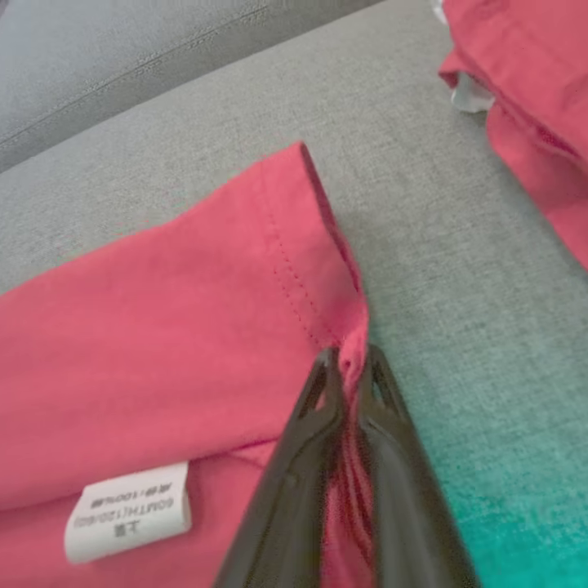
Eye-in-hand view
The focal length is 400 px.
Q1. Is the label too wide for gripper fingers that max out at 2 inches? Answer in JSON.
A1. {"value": false}

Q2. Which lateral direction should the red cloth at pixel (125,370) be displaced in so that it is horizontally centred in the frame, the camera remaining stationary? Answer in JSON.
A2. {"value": "right"}

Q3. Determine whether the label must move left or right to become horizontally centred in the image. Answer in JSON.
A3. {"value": "right"}

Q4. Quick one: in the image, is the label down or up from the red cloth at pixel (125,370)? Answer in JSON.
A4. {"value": "down"}

